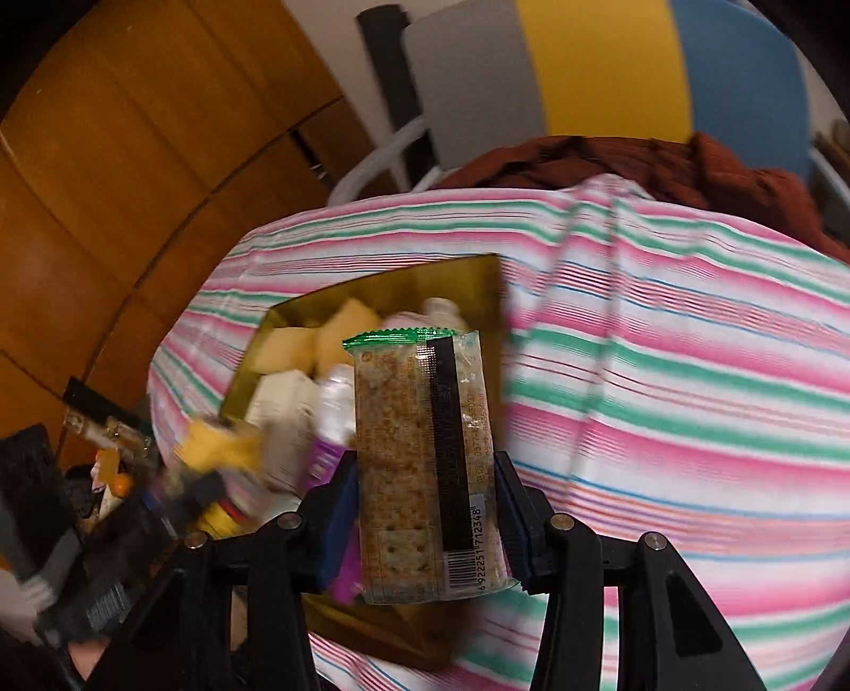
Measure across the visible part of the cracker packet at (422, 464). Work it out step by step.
True size ~ 4.6 cm
Edge pixels: (358, 470), (492, 459)
Size in the image = sqrt((492 - 358)**2 + (470 - 459)**2) = 134 px
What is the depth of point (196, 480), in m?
0.127
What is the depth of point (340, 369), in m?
0.266
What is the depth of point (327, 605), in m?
0.191
